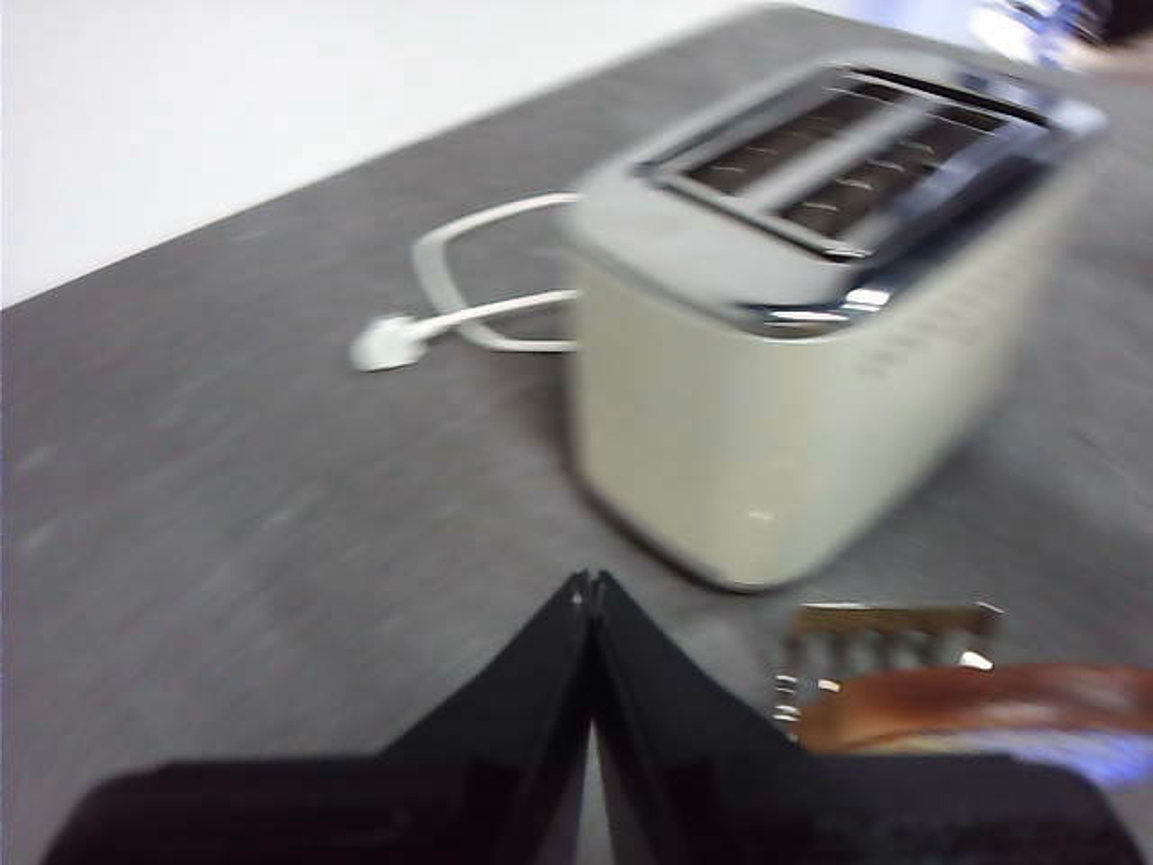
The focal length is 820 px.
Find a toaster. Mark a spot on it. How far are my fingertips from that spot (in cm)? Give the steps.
Where the fingertips would meet: pixel (596, 630), depth ≈ 12.3 cm
Toaster: pixel (806, 269), depth ≈ 29.9 cm
Forward = object depth − fingertip depth = 29.9 − 12.3 = 17.6 cm
Right of the fingertips ≈ 7.8 cm
Down from the fingertips ≈ -9.0 cm
Distance = √(forward² + right² + down²) = √(17.6² + 7.8² + (-9.0)²) = 21.3 cm
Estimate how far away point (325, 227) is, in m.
0.694
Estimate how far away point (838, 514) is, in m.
0.380
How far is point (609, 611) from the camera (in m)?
0.113
